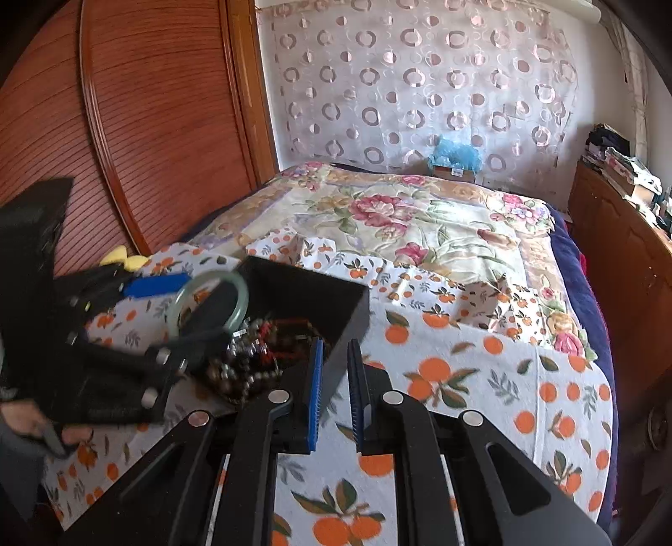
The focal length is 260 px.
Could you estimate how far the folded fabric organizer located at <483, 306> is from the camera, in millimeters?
525 millimeters

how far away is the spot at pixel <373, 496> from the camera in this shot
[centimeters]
13.2 centimeters

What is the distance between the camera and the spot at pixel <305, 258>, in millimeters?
683 millimeters

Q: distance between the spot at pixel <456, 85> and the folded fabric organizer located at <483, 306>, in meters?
1.621 meters

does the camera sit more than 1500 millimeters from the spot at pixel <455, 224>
no

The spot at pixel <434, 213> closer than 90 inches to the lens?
yes

